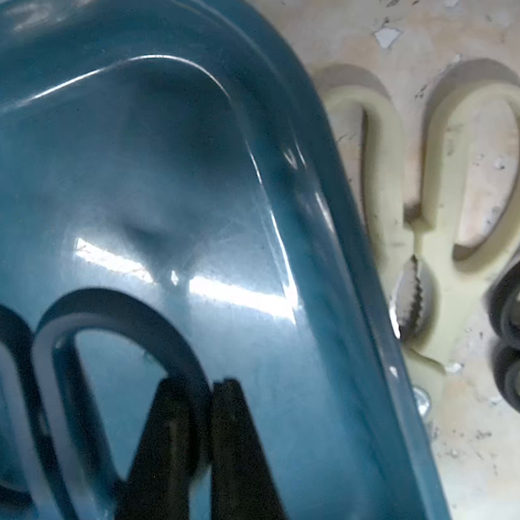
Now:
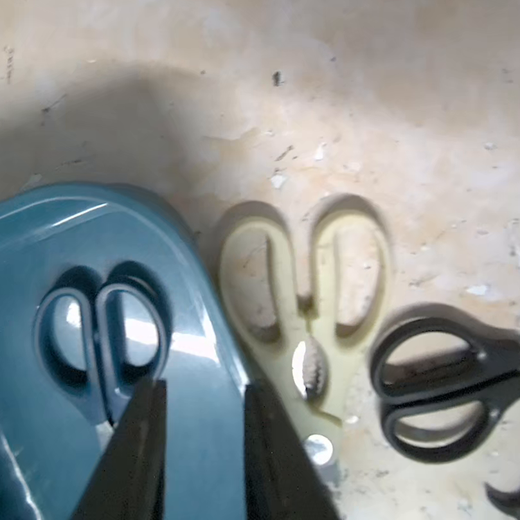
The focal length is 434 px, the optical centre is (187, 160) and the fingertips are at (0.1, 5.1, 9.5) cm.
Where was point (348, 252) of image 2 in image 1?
[477, 144]
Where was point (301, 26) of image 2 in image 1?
out of view
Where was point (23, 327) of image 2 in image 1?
[24, 231]
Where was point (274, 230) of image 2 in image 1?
[376, 107]
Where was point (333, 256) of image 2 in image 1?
[461, 147]
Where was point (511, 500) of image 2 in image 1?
out of view
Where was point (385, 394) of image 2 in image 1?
[512, 337]
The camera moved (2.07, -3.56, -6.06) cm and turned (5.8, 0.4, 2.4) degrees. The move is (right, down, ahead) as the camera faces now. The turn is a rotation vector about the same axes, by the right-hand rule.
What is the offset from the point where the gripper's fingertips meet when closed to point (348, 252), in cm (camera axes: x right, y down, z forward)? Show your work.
Same point in image 1: (477, 144)
Lens distortion: small
Corrected for the turn = (477, 144) rotated by (-5.8, -0.4, -2.4) degrees = (473, 176)
Parallax in x = 473 − 348 = 125 px
Pixels from centre = 473 − 187 = 286 px
Depth = (focal length × move right − pixels from centre × move ahead) ÷ parallax = (434 × 2.07 − 286 × (-6.06)) ÷ 125 = (898.38 − (-1733.16)) ÷ 125 = 2631.54 ÷ 125 = 21.1 cm
Right of the camera ≈ 7.8 cm
Down from the camera ≈ 4.1 cm
Offset = (right, down, depth) − fingertips = (7.8, 4.1, 21.1) − (0.1, 5.1, 9.5) = (7.7, -1.0, 11.6) cm
Between the fingers? no
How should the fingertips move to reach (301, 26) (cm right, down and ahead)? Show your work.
Same point in image 1: out of view, so can't triangulate
Estimated depth ≈ 20.1 cm
Right of the camera ≈ 5.3 cm
Down from the camera ≈ -5.8 cm
Offset = (right, down, depth) − fingertips = (5.3, -5.8, 20.1) − (0.1, 5.1, 9.5) = (5.2, -10.9, 10.6) cm
Between the fingers? no
